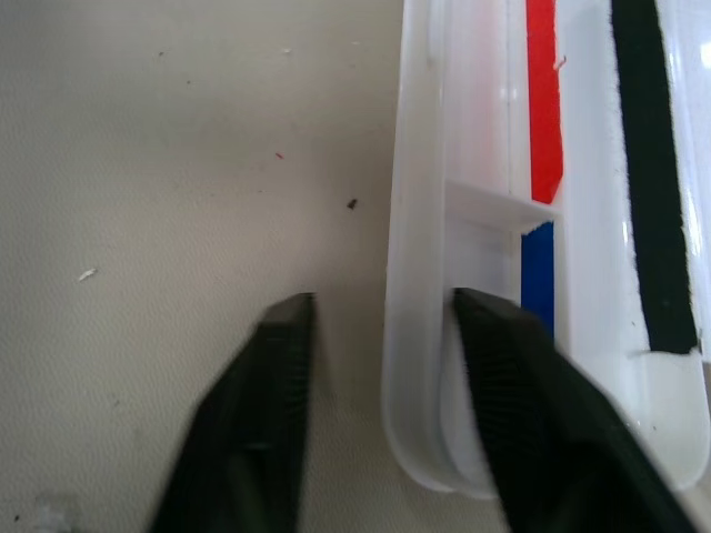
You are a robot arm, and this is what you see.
Query: What distance separates the spot at (654, 318) from the camera? (Unit: cm)
Result: about 11.9 cm
Query: I'm trying to figure out if the spot at (314, 383) or the spot at (542, 166) is closer to the camera. Which?
Result: the spot at (314, 383)
Query: For this image, determine the depth of the spot at (421, 224). (Unit: cm)
Result: about 9.9 cm
Query: What depth would a depth sensor at the camera report for the spot at (184, 66)? (Unit: cm)
Result: about 11.5 cm
Query: Nearer to camera: the spot at (271, 277), or the spot at (686, 160)?
Result: the spot at (271, 277)
